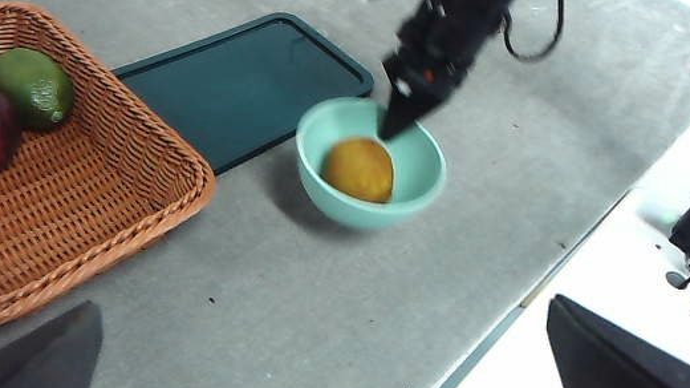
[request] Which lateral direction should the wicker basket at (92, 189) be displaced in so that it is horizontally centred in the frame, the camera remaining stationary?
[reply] Right
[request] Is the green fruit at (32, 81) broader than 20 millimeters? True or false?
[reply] True
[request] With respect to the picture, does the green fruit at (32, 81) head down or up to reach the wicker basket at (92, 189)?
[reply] Down
